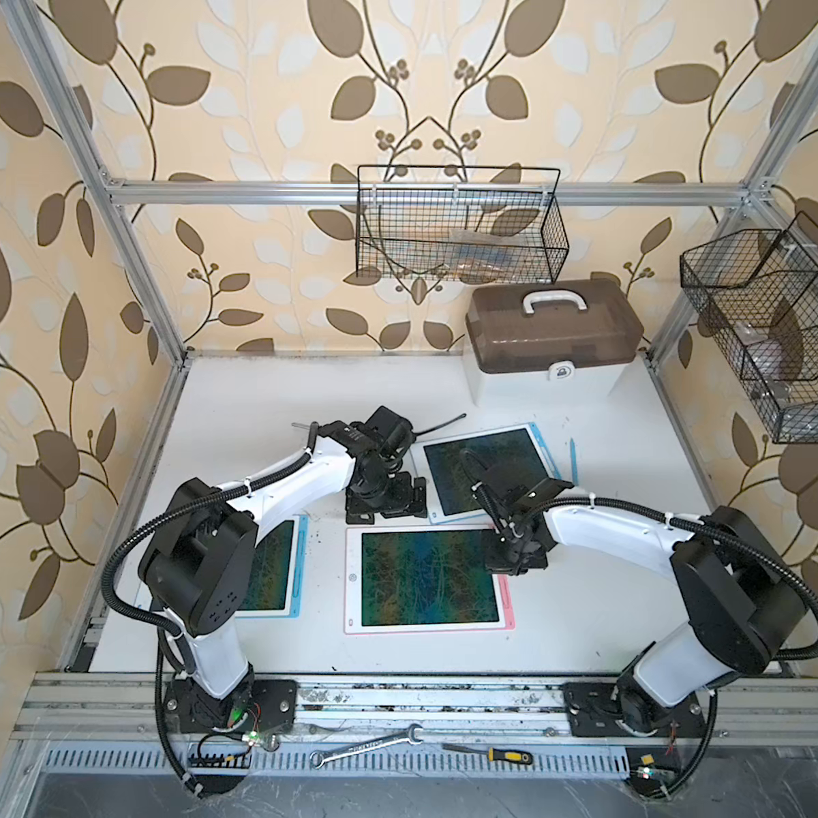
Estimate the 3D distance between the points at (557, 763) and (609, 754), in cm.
7.7
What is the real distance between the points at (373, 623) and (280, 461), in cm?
41.3
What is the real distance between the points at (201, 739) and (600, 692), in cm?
60.0
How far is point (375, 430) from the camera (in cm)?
72.6
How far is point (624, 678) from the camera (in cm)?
67.0
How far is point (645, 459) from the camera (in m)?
1.042
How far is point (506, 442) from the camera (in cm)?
106.8
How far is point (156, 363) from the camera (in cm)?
118.5
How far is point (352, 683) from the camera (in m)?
0.789
